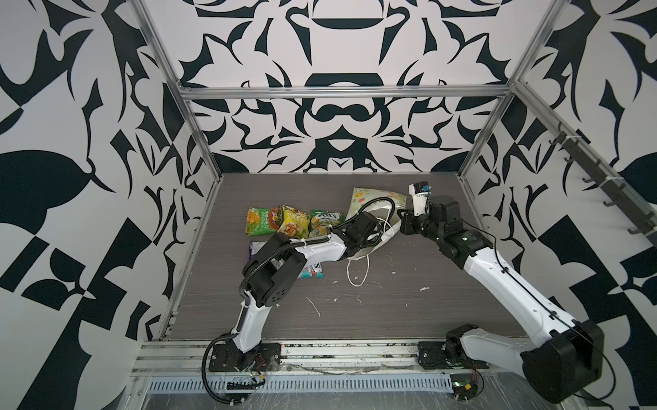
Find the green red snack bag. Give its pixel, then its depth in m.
(259, 221), 1.021 m
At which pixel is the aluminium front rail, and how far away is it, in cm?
(503, 357), 52.3 cm
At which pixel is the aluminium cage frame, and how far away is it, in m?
(620, 198), 0.558 m
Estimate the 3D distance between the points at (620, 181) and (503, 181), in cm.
41.1
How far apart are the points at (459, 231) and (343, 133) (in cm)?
67.4
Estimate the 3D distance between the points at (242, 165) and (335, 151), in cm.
45.5
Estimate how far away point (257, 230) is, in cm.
100.9
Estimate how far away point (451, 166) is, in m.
1.25
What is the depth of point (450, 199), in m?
0.60
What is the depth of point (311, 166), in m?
1.25
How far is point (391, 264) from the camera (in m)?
0.94
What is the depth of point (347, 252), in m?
0.70
